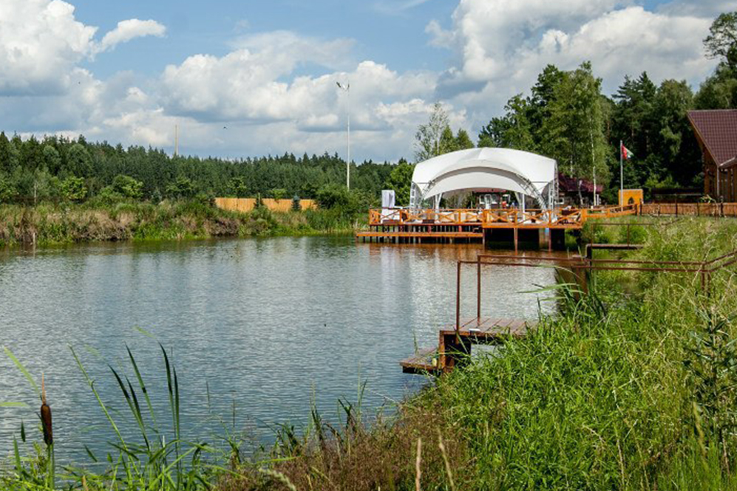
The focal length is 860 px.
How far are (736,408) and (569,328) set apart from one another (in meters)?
4.20

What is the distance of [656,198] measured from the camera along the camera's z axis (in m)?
51.0

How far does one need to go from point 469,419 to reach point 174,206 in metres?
43.1

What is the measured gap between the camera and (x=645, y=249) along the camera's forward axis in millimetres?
16238

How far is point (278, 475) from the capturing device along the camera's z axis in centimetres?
328

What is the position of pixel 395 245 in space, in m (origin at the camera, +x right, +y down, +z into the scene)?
(1.31, -0.02, 42.47)

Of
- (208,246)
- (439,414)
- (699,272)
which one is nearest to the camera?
(439,414)

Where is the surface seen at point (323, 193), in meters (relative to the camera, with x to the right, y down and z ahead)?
(-3.25, -3.75, 60.81)

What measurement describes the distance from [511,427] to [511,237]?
38.6m

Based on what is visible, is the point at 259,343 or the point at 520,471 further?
the point at 259,343

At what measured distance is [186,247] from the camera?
40.1 meters

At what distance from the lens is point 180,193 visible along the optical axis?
68112 millimetres

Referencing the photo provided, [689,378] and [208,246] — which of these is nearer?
[689,378]

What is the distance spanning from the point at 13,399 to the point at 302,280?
14721mm

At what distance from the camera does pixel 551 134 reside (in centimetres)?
5557

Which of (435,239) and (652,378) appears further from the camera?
(435,239)

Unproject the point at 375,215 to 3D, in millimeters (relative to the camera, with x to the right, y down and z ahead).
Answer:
(329, -1626, 46701)

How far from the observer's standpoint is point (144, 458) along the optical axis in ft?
23.6

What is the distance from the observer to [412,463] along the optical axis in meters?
5.05

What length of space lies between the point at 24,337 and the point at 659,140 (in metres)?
59.3

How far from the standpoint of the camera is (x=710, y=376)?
18.9 feet

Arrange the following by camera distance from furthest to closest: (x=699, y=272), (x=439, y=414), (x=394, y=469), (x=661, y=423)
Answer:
(x=699, y=272) > (x=439, y=414) > (x=661, y=423) > (x=394, y=469)

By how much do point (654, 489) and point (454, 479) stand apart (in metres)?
1.14
